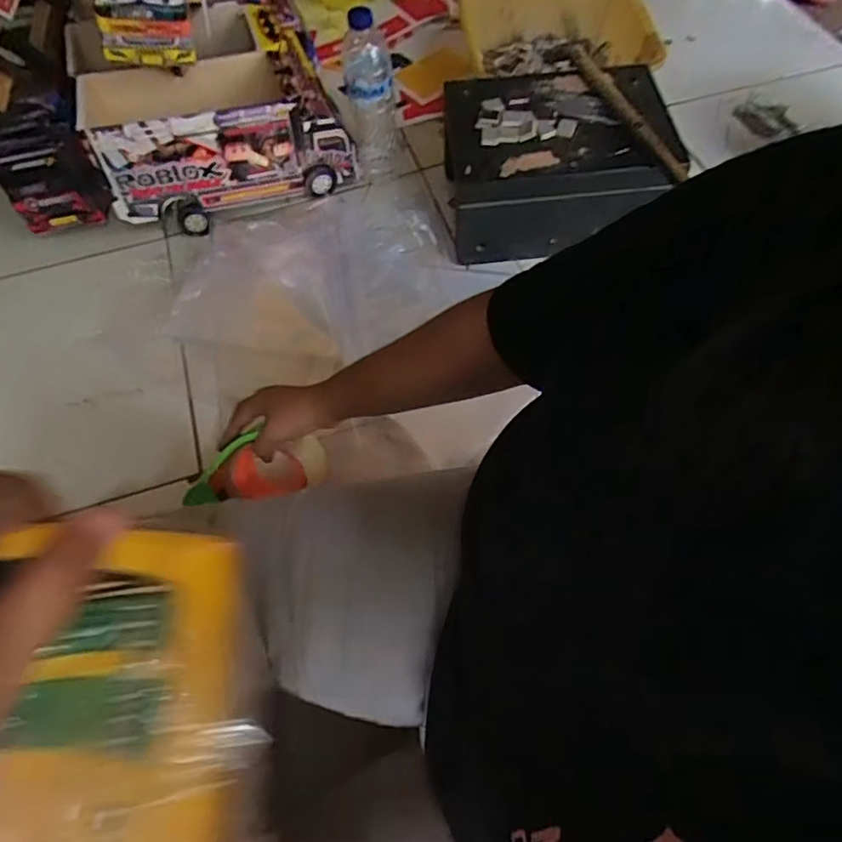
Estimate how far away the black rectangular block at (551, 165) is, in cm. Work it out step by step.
Edges: (444, 165), (689, 165)
True span ≈ 33.7 cm
Span in pixels = 689 - 444 = 245 px
Focal length ≈ 570 px
Depth = focal length × true span / span in pixels = 570 × 33.7 / 245 = 78.4 cm
